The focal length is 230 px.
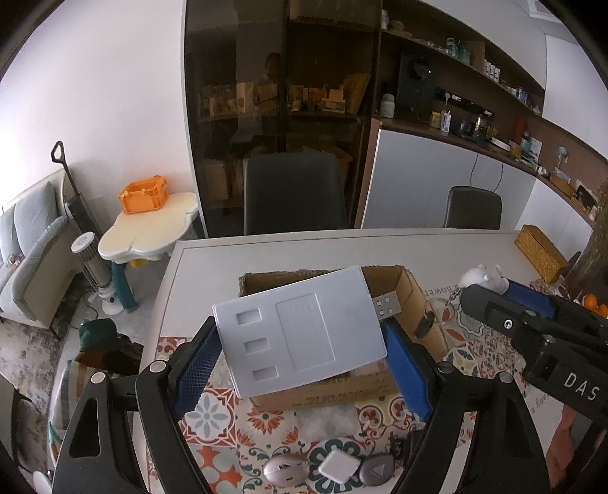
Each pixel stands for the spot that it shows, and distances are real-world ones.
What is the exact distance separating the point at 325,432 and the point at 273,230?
735mm

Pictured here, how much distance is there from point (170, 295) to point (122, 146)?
1352 millimetres

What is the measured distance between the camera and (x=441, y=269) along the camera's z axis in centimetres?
54.0

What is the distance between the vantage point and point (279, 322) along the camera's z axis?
0.10 meters

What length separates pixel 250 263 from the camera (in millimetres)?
535

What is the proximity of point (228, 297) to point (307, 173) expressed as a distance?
58.8 centimetres

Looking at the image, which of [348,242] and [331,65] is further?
[331,65]

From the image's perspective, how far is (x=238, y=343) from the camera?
97 millimetres

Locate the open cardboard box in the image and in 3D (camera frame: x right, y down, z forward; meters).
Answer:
(412, 296), at (0.157, 0.055, 0.302)

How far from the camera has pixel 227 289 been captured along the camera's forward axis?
47.4cm

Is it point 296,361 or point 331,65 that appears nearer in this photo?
point 296,361

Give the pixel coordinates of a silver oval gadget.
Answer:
(284,471)

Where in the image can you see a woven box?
(540, 252)

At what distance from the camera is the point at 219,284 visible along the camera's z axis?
18.99 inches

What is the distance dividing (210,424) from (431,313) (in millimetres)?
352

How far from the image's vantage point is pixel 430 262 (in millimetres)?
561

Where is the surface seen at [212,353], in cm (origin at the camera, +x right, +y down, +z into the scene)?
(-4.0, 4.2, 9.2)

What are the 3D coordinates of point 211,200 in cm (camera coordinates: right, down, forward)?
(-48.7, -31.4, 117.6)

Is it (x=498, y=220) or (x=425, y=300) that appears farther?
(x=498, y=220)

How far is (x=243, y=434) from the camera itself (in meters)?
0.26
